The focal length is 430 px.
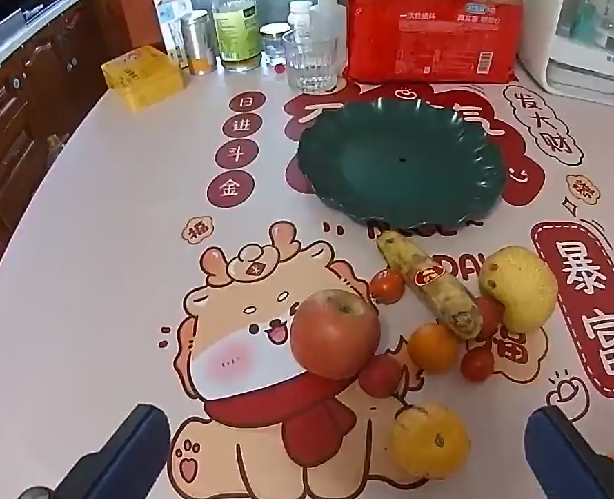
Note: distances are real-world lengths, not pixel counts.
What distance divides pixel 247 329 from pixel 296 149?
255mm

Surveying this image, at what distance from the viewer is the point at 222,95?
0.64 metres

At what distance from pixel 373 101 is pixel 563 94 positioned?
368mm

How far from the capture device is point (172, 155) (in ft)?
1.76

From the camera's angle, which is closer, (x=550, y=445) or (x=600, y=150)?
(x=550, y=445)

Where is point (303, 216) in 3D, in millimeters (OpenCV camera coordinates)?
(-4, -34, 442)

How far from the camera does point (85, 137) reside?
1.976 ft

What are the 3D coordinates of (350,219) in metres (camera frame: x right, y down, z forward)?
(0.045, -0.031, 0.434)

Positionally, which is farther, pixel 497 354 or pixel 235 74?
pixel 235 74

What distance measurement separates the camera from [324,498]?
0.26m

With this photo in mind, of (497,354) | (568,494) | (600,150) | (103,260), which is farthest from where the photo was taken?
(600,150)

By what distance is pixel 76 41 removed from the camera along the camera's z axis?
1625mm

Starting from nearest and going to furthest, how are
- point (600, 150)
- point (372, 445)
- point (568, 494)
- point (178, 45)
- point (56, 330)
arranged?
point (568, 494)
point (372, 445)
point (56, 330)
point (600, 150)
point (178, 45)

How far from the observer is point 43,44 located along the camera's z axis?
1.38 metres

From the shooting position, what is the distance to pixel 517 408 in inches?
11.44

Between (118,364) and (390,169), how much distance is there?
0.35 m

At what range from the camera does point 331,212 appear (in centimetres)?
44.3

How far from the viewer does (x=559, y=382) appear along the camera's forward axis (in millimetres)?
300

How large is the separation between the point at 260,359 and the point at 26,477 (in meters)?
0.25

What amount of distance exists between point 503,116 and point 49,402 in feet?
2.21

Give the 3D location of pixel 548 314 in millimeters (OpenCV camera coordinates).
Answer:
(194, 50, 301)

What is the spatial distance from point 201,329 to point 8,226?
4.077 feet
